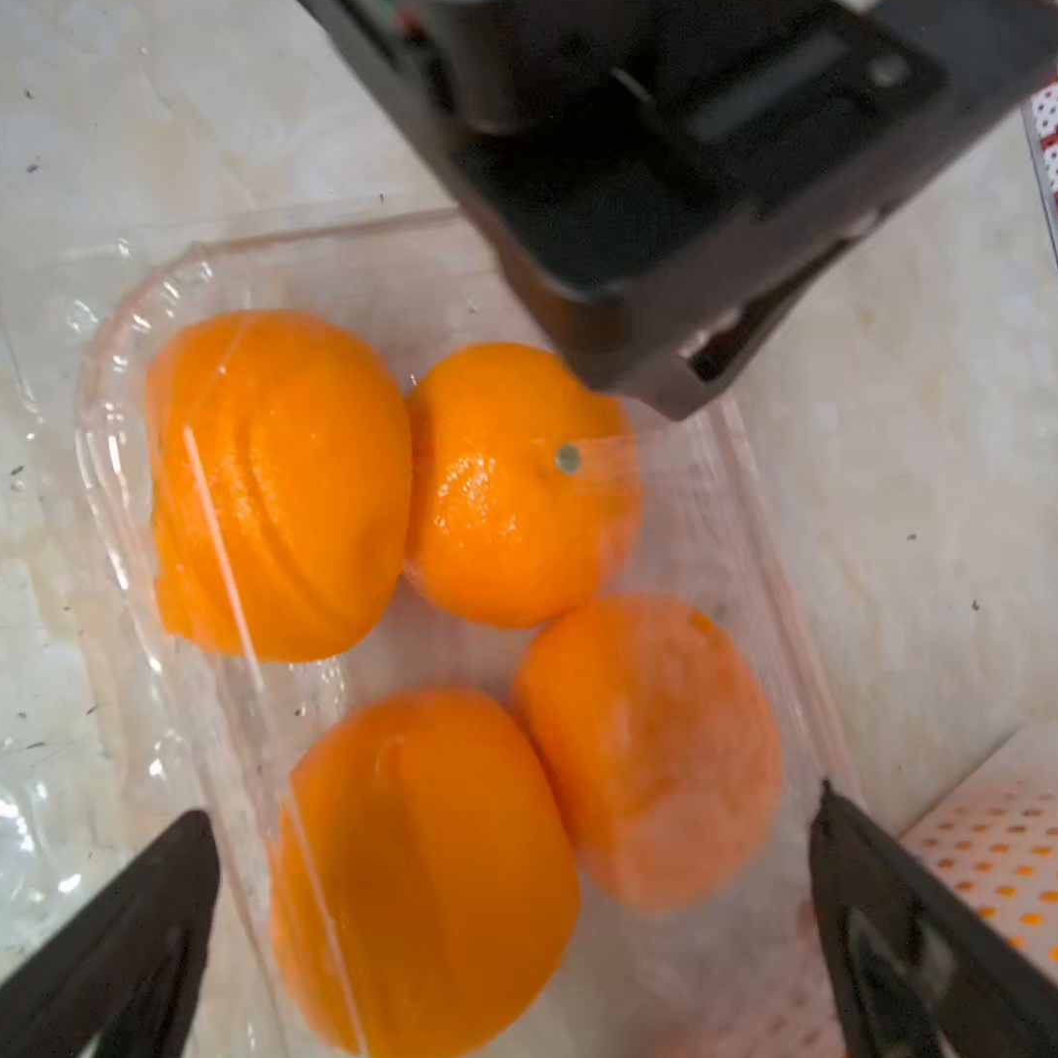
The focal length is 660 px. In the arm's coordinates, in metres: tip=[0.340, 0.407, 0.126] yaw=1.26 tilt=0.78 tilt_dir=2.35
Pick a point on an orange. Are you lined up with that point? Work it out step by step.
Orange: pixel (435, 846)
Going straight down, the gripper lands at: (395, 775)
Gap right in the picture ≈ 0.009 m
Gap up in the picture ≈ -0.014 m
Picture right, in the arm's axes = (cos(yaw), sin(yaw)) = (cos(1.26), sin(1.26)) = (0.306, 0.952)
Picture up, in the arm's axes = (-sin(yaw), cos(yaw)) = (-0.952, 0.306)
Move = gap right × picture right + gap up × picture up = 0.009 × (0.306, 0.952) + (-0.014) × (-0.952, 0.306) = (0.016, 0.004) m
New position = tip + move = (0.340, 0.407) + (0.016, 0.004) = (0.356, 0.411) m
Distance to move = √(0.016² + 0.004²) = 0.016 m
Lined up (within 0.02 m)? 0.016 < 0.02, so yes
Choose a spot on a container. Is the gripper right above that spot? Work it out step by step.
Container: pixel (619, 997)
Going straight down, the gripper lands at: (395, 775)
Gap right in the picture ≈ 0.090 m
Gap up in the picture ≈ -0.077 m
Picture right, in the arm's axes = (cos(yaw), sin(yaw)) = (cos(1.26), sin(1.26)) = (0.306, 0.952)
Picture up, in the arm's axes = (-sin(yaw), cos(yaw)) = (-0.952, 0.306)
Move = gap right × picture right + gap up × picture up = 0.090 × (0.306, 0.952) + (-0.077) × (-0.952, 0.306) = (0.101, 0.062) m
New position = tip + move = (0.340, 0.407) + (0.101, 0.062) = (0.441, 0.469) m
Distance to move = √(0.101² + 0.062²) = 0.119 m
Lined up (within 0.02 m)? 0.119 ≥ 0.02, so no
